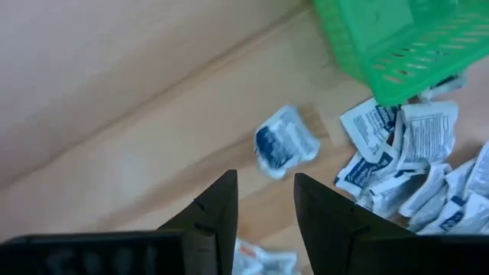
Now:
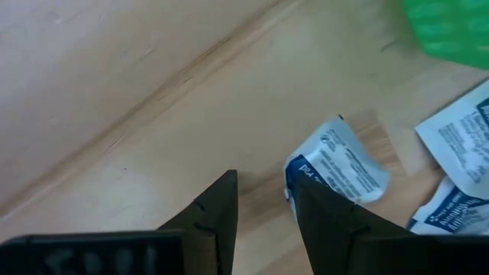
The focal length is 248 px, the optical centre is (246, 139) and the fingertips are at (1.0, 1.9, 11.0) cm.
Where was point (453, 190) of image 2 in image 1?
[361, 159]
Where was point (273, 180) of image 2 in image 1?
[247, 141]
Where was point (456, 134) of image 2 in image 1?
[363, 123]
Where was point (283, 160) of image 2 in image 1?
[254, 129]
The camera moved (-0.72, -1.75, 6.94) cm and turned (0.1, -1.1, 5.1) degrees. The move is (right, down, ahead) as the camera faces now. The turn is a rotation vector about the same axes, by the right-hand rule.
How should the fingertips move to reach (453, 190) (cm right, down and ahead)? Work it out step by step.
Match in image 1: (361, 159)
Lens distortion: small
Without the rotation = (361, 159) rotated by (-0.1, 1.1, -5.1) degrees = (368, 149)
Shift in x = 368 − 453 = -85 px
Pixels from centre = 368 − 246 = 122 px
Depth = (focal length × move right − pixels from centre × move ahead) ÷ shift = (248 × (-0.72) − 122 × 6.94) ÷ (-85) = (-178.56 − 846.68) ÷ (-85) = -1025.24 ÷ (-85) = 12.1 cm
Right of the camera = (x − centre x) × depth ÷ focal length = (453 − 246) × 12.1 ÷ 248 = 10.1 cm
Down from the camera = (y − centre y) × depth ÷ focal length = (190 − 139) × 12.1 ÷ 248 = 2.5 cm
Offset = (right, down, depth) − fingertips = (10.1, 2.5, 12.1) − (1.0, 1.9, 11.0) = (9.1, 0.6, 1.1) cm
Between the fingers? no
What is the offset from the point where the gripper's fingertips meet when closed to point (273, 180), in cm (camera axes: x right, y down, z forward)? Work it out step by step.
Match in image 1: (247, 141)
Lens distortion: small
Without the rotation = (247, 141) rotated by (-0.1, 1.1, -5.1) degrees = (252, 141)
Shift in y = 141 − 180 = -39 px
Pixels from centre = 141 − 139 = 2 px
Depth = (focal length × move down − pixels from centre × move ahead) ÷ shift = (248 × (-1.75) − 2 × 6.94) ÷ (-39) = (-434 − 13.88) ÷ (-39) = -447.88 ÷ (-39) = 11.5 cm
Right of the camera = (x − centre x) × depth ÷ focal length = (273 − 246) × 11.5 ÷ 248 = 1.3 cm
Down from the camera = (y − centre y) × depth ÷ focal length = (180 − 139) × 11.5 ÷ 248 = 1.9 cm
Offset = (right, down, depth) − fingertips = (1.3, 1.9, 11.5) − (1.0, 1.9, 11.0) = (0.3, 0.0, 0.5) cm
Between the fingers? maybe
